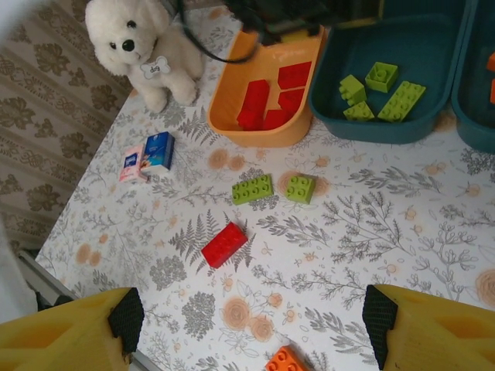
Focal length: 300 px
**Question:** With fingers that open to 5cm, is the small lime green brick at (299, 191) too wide for the gripper to close around it?
(a) No
(b) Yes
**Answer:** a

**Question:** which way does the small lime green brick at (299, 191) need to move to get to the long lime green brick at (407, 93)? left or right?
(a) left
(b) right
**Answer:** b

**Question:** Take the orange square brick at (289, 357) as the reference point: in the frame, is the long lime green brick at (407, 93) up or down from it?
(a) down
(b) up
**Answer:** b

